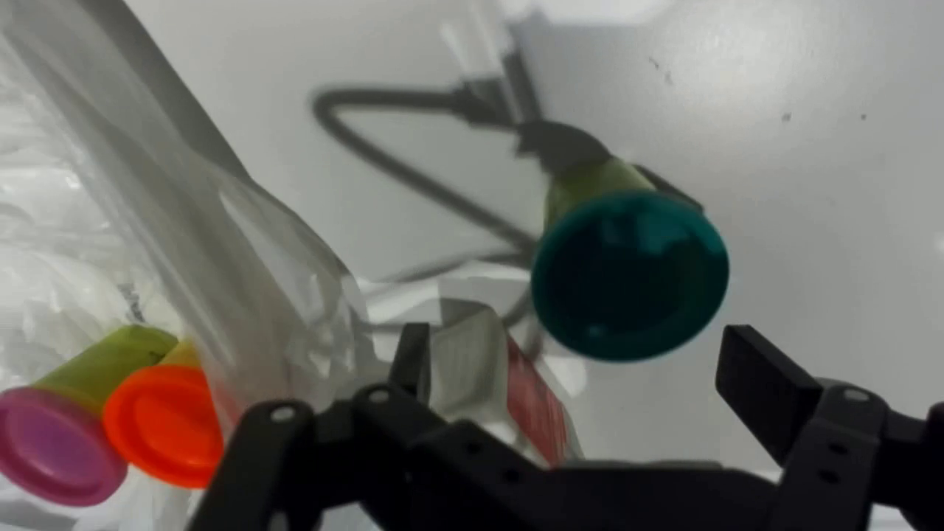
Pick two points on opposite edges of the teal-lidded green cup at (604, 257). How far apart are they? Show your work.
Physical size ~ 4.9 cm
Endpoints: (539, 245), (727, 282)
Apparent size = sqrt((727 - 539)**2 + (282 - 245)**2) = 192 px
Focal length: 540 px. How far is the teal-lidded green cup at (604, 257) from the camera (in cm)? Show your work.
Depth = focal length * physical size / apparent size = 540 * 4.9 / 192 = 13.8 cm
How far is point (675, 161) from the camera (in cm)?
18.0
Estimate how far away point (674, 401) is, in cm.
23.2
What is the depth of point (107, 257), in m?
0.204
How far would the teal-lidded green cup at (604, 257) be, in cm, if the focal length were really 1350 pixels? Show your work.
Depth = focal length * physical size / apparent size = 1350 * 4.9 / 192 = 34.5 cm
